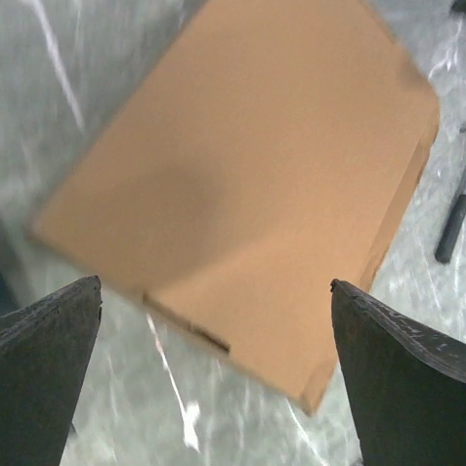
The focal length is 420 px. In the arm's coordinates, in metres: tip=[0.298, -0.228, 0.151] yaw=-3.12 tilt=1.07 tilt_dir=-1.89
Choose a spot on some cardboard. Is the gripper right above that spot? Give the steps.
Cardboard: pixel (231, 200)
Where the gripper would land: (142, 281)
Offset right in the picture ≈ 0.049 m
Offset up in the picture ≈ 0.046 m
Picture right, in the arm's axes = (cos(yaw), sin(yaw)) = (cos(-3.12), sin(-3.12)) = (-1.000, -0.022)
Picture up, in the arm's axes = (-sin(yaw), cos(yaw)) = (0.022, -1.000)
Move = offset right × picture right + offset up × picture up = 0.049 × (-1.000, -0.022) + 0.046 × (0.022, -1.000) = (-0.048, -0.047) m
New position = tip + move = (0.298, -0.228) + (-0.048, -0.047) = (0.250, -0.275) m
Length of the move = √((-0.048)² + (-0.047)²) = 0.067 m
Lined up (within 0.02 m)? 0.067 ≥ 0.02, so no
